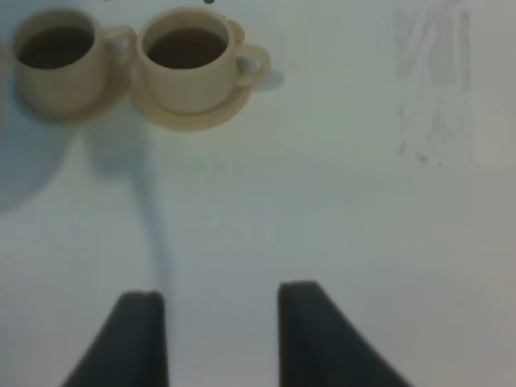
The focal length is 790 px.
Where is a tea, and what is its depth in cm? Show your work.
Location: (184, 46)
Opposite edges: (149, 48), (225, 48)
Span in pixels = 225 − 149 = 76 px
Physical span ≈ 4.0 cm
Distance from the camera = focal length × physical span / span in pixels = 790 × 4.0 / 76 = 41.6 cm
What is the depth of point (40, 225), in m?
0.39
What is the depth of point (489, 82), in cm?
41.9
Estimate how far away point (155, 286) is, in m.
0.36
